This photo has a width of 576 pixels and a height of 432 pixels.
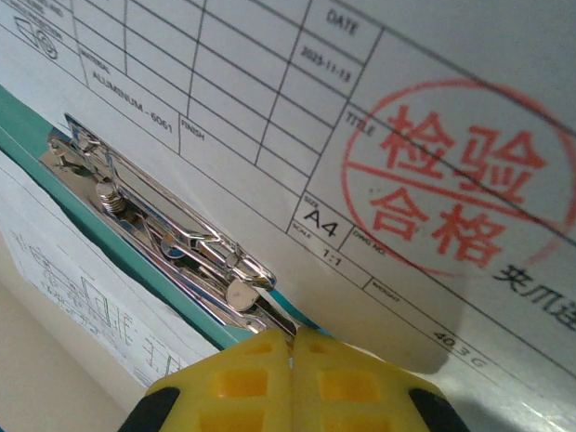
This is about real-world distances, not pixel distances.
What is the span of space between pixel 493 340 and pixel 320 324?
0.038 m

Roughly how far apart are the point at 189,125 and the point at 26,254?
0.280m

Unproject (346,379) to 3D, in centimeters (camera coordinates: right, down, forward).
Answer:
(1.1, 3.2, 7.1)

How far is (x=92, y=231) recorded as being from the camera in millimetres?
153

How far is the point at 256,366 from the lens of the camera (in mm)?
71

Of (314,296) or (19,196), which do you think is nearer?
(314,296)

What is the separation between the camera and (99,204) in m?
0.122

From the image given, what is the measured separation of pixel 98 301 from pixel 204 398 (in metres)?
0.192

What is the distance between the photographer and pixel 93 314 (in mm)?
258

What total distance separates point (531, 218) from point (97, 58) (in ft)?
0.259

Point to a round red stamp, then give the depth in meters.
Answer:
(458, 179), 0.044 meters

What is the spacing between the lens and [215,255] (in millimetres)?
102

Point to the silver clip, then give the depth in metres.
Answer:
(170,240), 0.109 metres

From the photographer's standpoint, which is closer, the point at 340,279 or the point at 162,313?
the point at 340,279

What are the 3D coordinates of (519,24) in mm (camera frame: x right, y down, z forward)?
(21, -17, 32)

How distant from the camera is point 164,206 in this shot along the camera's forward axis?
10.2 cm

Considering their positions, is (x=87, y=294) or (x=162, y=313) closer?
(x=162, y=313)

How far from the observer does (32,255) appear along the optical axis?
262 mm

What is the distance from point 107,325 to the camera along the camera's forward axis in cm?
24.8
